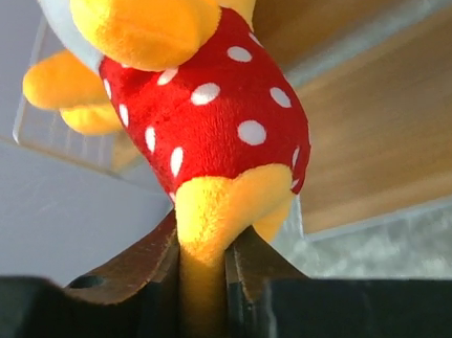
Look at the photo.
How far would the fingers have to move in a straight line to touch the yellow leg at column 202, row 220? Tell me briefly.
About 0.047 meters.
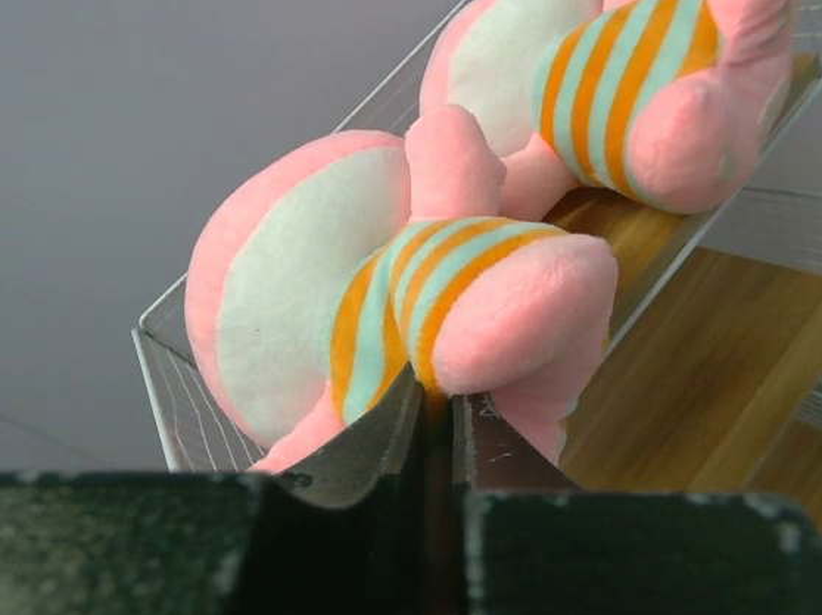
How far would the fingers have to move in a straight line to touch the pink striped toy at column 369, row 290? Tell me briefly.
About 0.031 meters.
